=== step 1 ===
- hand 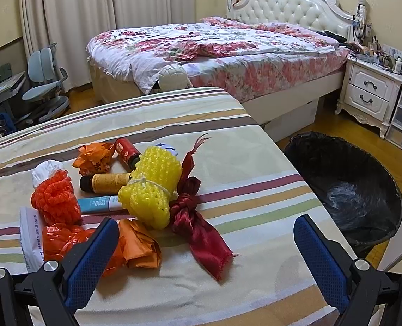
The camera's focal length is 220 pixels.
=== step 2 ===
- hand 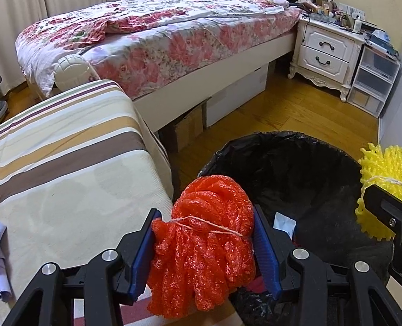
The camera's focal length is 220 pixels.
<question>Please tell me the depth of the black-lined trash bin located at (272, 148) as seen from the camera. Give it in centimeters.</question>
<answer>The black-lined trash bin located at (272, 148) sits about 31.2 cm away.</answer>
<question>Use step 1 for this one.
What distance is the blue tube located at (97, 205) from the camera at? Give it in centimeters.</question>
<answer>Around 21.3 cm.</answer>
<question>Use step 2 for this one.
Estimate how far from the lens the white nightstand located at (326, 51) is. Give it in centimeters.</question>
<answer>I'd say 126.4 cm.</answer>
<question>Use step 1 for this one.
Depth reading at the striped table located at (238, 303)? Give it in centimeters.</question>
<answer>Roughly 14.2 cm from the viewpoint.</answer>
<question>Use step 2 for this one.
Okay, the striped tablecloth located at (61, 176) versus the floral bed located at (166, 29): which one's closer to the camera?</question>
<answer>The striped tablecloth, it seems.</answer>
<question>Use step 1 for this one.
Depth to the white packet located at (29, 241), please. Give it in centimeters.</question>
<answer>The depth is 14.8 cm.</answer>
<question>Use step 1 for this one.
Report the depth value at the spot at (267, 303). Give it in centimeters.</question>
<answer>The camera is 13.9 cm from the spot at (267, 303).</answer>
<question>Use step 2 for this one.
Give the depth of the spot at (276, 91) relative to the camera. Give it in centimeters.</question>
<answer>Looks like 148.4 cm.</answer>
